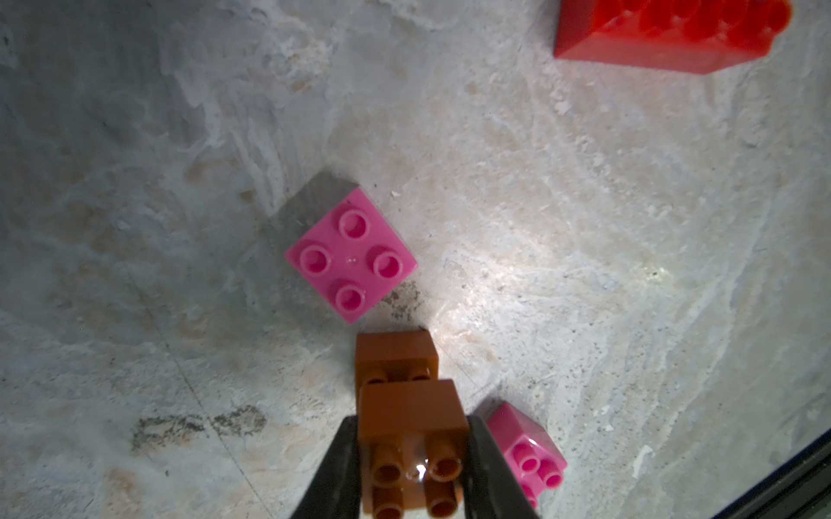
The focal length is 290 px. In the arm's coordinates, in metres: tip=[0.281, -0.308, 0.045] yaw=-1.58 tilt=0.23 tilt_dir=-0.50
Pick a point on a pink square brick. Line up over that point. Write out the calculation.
Pink square brick: at (350, 256)
Spot straight below the gripper: (410, 428)
Offset right in the image: about -0.017 m
Offset up in the image: about 0.051 m
Image right, in the arm's axes = (cos(yaw), sin(yaw)) = (cos(-1.58), sin(-1.58)) = (-0.009, -1.000)
Image up, in the arm's axes = (-sin(yaw), cos(yaw)) = (1.000, -0.009)
Move = offset right * image right + offset up * image up = -0.017 * (-0.009, -1.000) + 0.051 * (1.000, -0.009) = (0.051, 0.017) m
Goal = tip + move = (0.281, -0.308) + (0.051, 0.017) = (0.332, -0.291) m
Distance to move = sqrt(0.051^2 + 0.017^2) = 0.054 m
Lined up already (within 0.02 m)? 0.054 >= 0.02, so no
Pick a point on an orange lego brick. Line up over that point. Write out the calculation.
Orange lego brick: at (413, 427)
Spot straight below the gripper: (410, 428)
Offset right in the image: about 0.000 m
Offset up in the image: about 0.014 m
Image right, in the arm's axes = (cos(yaw), sin(yaw)) = (cos(-1.58), sin(-1.58)) = (-0.009, -1.000)
Image up, in the arm's axes = (-sin(yaw), cos(yaw)) = (1.000, -0.009)
Move = offset right * image right + offset up * image up = 0.000 * (-0.009, -1.000) + 0.014 * (1.000, -0.009) = (0.014, 0.000) m
Goal = tip + move = (0.281, -0.308) + (0.014, 0.000) = (0.295, -0.308) m
Distance to move = sqrt(0.014^2 + 0.000^2) = 0.014 m
Lined up already (within 0.02 m)? 0.014 < 0.02, so yes
